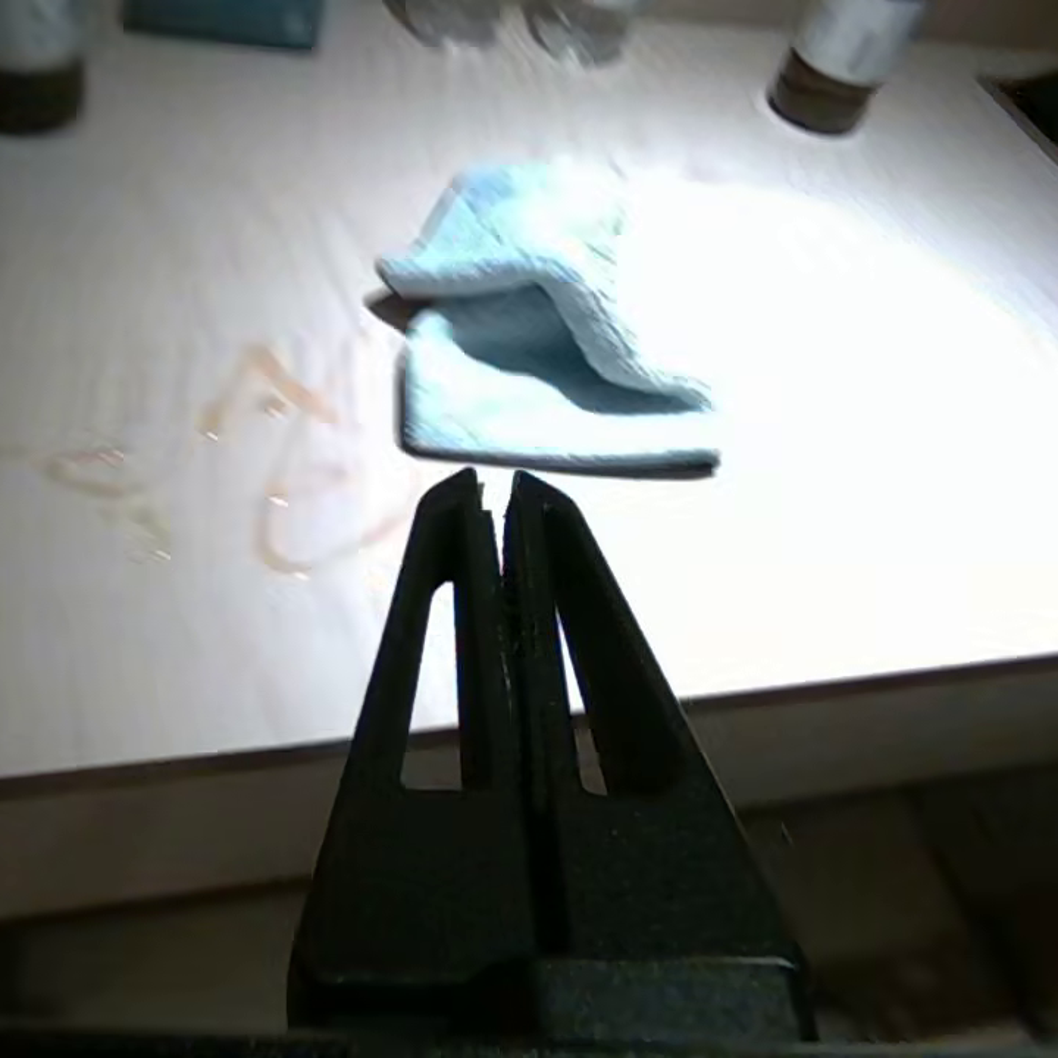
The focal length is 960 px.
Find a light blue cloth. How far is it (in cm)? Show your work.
Position in the image: (532, 384)
Endpoints: (524, 166), (563, 469)
Size in the image = sqrt((563 - 524)^2 + (469 - 166)^2) = 305 px
True size ≈ 14.6 cm
Distance from the camera = focal length * true size / size in the image = 960 * 14.6 / 305 = 46.0 cm
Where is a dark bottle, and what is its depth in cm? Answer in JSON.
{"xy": [43, 78], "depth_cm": 47.6}
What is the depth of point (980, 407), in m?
0.510
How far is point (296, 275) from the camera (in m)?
0.472
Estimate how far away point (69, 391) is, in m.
0.408
